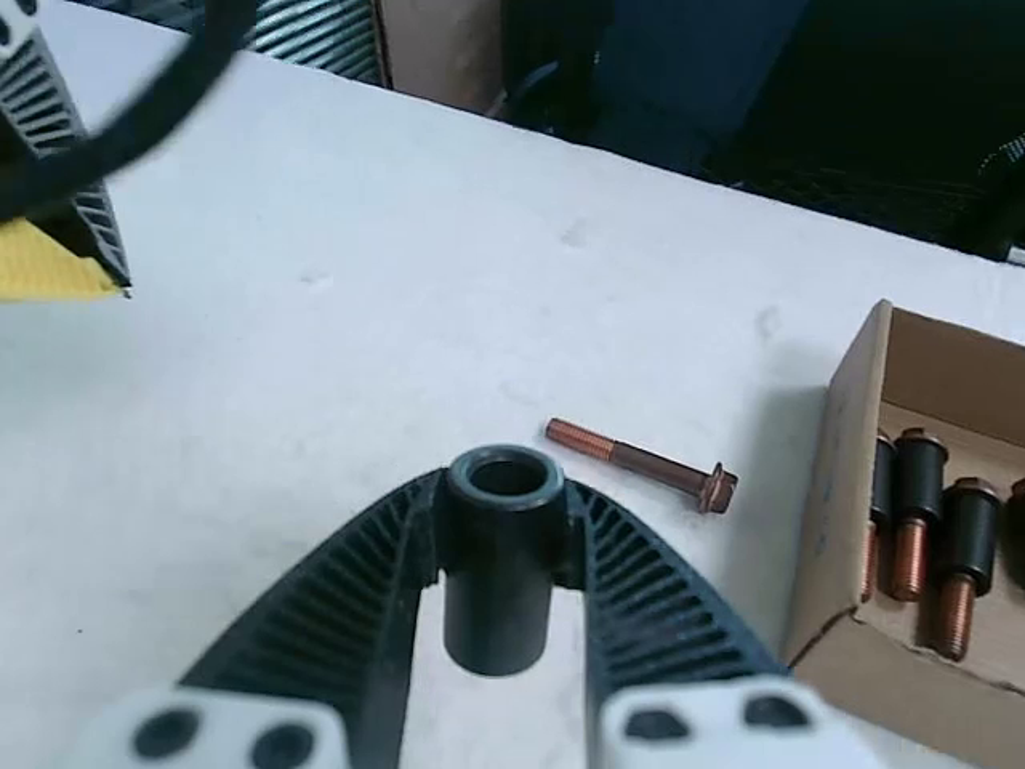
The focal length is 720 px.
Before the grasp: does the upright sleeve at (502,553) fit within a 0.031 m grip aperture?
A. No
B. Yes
B.
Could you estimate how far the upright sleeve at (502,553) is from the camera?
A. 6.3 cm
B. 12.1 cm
B.
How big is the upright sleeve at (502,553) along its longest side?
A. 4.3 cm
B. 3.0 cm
A.
